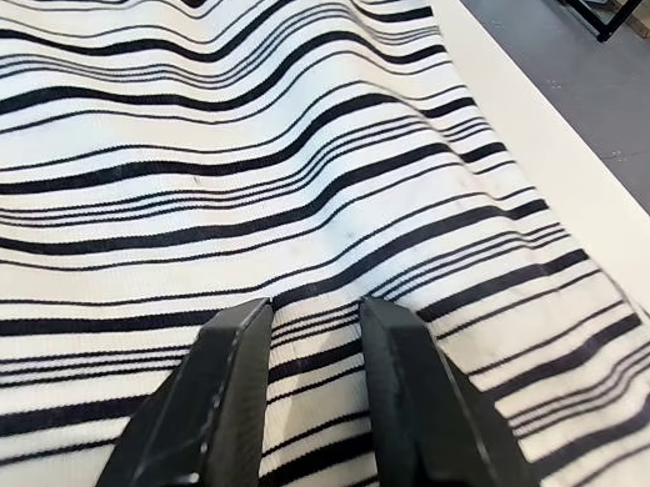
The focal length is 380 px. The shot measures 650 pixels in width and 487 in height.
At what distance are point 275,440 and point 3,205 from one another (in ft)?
0.302

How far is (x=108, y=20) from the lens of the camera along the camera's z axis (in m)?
0.139

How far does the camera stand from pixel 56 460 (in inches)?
2.73

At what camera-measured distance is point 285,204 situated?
0.120 m

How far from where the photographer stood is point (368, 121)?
0.411ft

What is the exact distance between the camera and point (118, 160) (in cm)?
11.2

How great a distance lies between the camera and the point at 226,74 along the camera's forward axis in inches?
5.64

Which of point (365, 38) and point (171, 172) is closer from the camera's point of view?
point (171, 172)

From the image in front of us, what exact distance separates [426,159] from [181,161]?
7.5 cm

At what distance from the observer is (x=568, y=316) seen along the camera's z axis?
0.345ft

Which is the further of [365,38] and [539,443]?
[365,38]

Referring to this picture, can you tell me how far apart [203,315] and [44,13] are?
0.117 m

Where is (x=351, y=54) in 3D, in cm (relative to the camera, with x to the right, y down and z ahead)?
(0.9, -6.4, 13.7)

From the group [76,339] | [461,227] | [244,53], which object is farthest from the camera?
[244,53]

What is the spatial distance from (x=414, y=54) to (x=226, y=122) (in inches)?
3.29

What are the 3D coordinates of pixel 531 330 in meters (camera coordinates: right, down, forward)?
(0.055, 0.023, 0.099)

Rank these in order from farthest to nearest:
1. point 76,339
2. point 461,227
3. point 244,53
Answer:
point 244,53
point 461,227
point 76,339

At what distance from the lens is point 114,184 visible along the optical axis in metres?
0.109

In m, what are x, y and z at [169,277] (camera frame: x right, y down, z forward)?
(-0.042, 0.009, 0.101)

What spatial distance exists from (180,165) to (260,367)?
0.068m

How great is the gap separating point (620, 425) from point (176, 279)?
0.395 feet

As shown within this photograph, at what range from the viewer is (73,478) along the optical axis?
6.9 centimetres

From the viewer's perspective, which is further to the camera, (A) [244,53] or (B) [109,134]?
(A) [244,53]
